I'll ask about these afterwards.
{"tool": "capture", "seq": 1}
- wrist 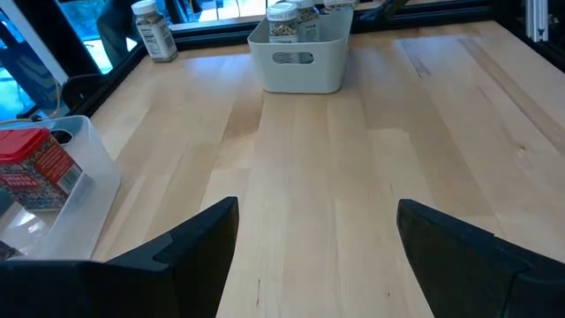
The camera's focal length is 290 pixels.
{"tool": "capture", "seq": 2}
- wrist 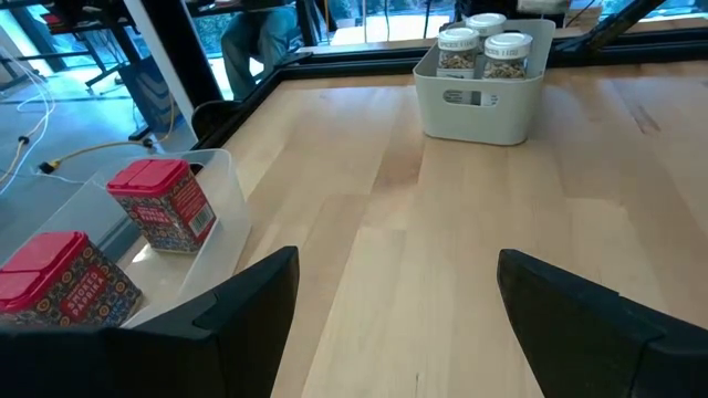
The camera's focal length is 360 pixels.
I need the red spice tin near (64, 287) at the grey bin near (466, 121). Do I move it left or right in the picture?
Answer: Right
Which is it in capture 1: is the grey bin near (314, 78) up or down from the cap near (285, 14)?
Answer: Down
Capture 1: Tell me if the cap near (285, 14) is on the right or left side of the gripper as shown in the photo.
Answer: Left
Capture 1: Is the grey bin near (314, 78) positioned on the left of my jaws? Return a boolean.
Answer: False
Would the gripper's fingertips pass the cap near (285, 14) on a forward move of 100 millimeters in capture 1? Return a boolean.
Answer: False
